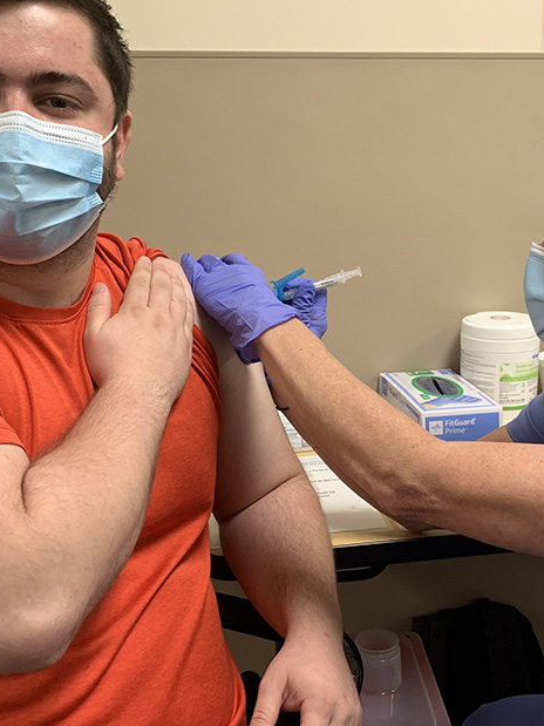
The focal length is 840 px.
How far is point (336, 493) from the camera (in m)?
1.53
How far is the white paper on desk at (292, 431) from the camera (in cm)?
183.5
